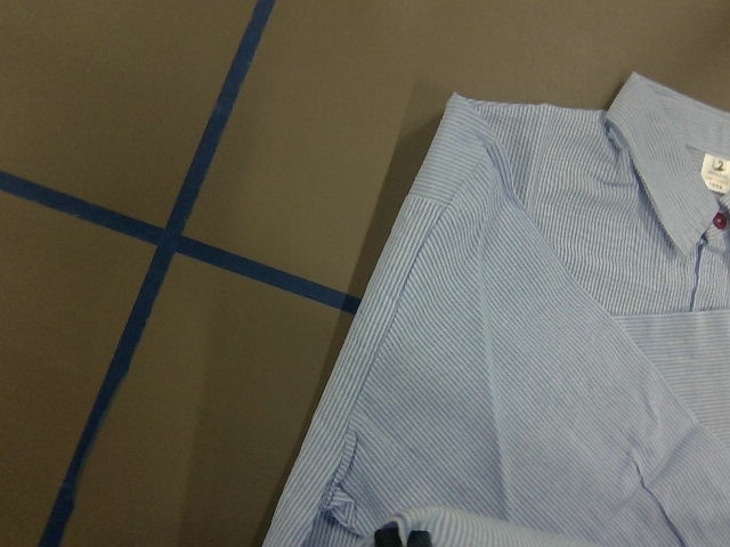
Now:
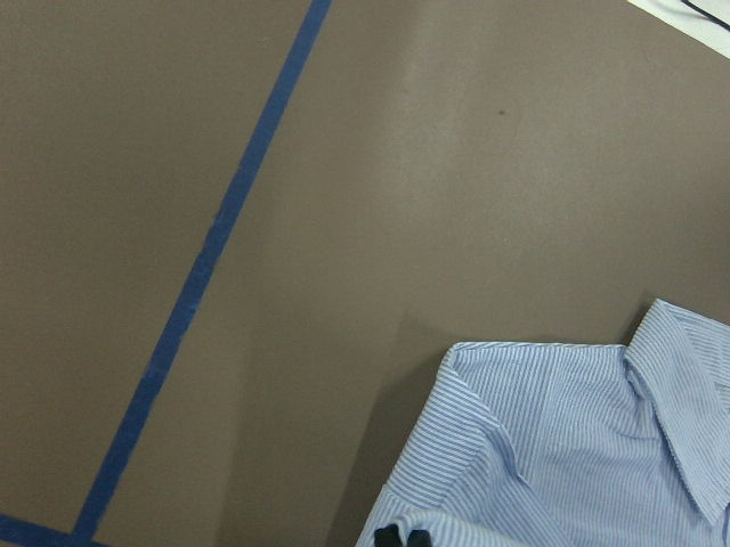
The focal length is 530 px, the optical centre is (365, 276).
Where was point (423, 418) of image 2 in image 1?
[436, 137]
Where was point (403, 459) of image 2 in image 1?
[420, 172]
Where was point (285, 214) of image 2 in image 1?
out of view
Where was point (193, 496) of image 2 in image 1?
[256, 205]
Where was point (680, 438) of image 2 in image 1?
[655, 186]
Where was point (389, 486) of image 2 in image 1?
[410, 192]
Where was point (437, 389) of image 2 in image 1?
[445, 117]
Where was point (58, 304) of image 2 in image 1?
[143, 58]
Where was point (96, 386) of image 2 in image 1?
[176, 120]
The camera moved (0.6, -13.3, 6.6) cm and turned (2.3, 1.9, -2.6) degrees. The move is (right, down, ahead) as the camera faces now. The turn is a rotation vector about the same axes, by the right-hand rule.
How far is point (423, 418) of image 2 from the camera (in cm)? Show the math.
Match in image 1: (436, 137)
Lens distortion: small
Corrected for the turn = (436, 137) rotated by (-2.3, -1.9, 2.6) degrees = (423, 163)
Disparity in y = 163 - 418 = -255 px
Pixels from centre = 163 - 276 = -113 px
Depth = (focal length · move down - pixels from centre · move ahead) / disparity = (530 · (-13.3) - (-113) · 6.6) / (-255) = (-7049 - (-745.8)) / (-255) = -6303.2 / (-255) = 24.7 cm
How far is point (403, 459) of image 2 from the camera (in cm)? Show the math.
Match in image 1: (420, 172)
Lens distortion: small
Corrected for the turn = (420, 172) rotated by (-2.3, -1.9, 2.6) degrees = (406, 196)
Disparity in y = 196 - 459 = -263 px
Pixels from centre = 196 - 276 = -80 px
Depth = (focal length · move down - pixels from centre · move ahead) / disparity = (530 · (-13.3) - (-80) · 6.6) / (-263) = (-7049 - (-528)) / (-263) = -6521 / (-263) = 24.8 cm
